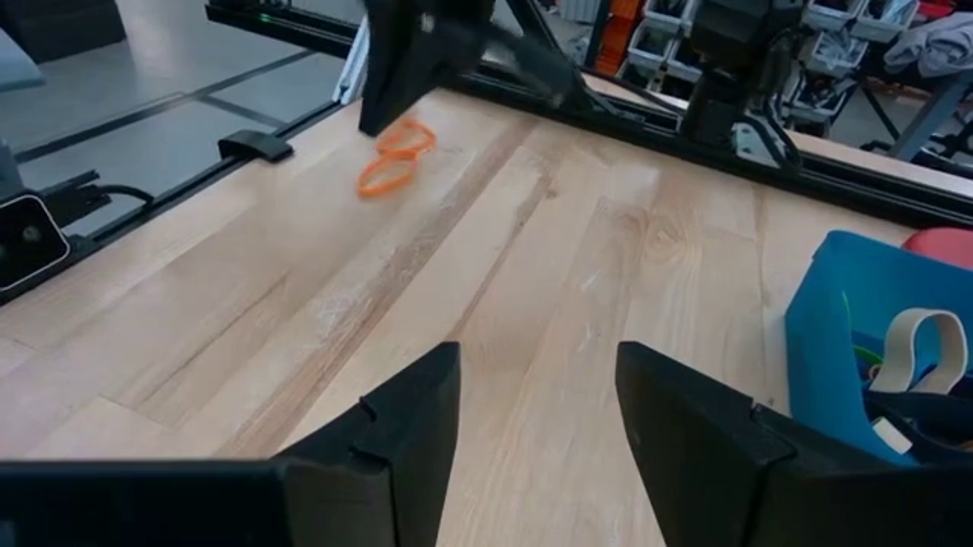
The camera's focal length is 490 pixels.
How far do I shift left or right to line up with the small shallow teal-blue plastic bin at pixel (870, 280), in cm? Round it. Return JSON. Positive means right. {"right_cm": 25}
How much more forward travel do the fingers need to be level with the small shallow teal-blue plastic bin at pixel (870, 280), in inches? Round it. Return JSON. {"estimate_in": 9}
